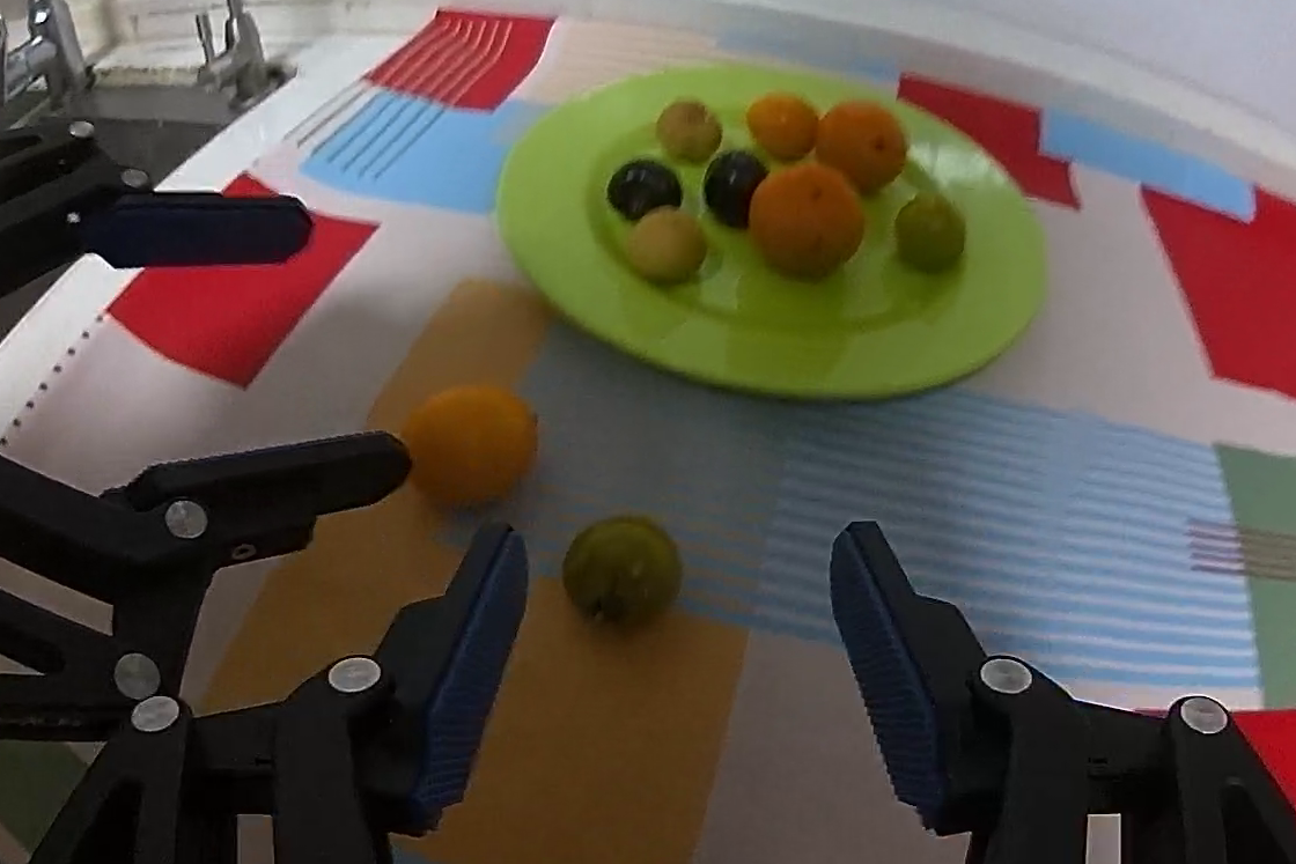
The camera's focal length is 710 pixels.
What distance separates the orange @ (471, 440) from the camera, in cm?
17.1 centimeters
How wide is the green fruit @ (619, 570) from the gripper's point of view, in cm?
2.7 centimeters
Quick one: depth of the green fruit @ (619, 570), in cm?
15.5 centimeters
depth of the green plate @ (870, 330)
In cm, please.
23.1 centimeters
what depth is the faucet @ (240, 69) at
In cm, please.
37.0 centimeters
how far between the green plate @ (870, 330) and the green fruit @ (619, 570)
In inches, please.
4.8 inches
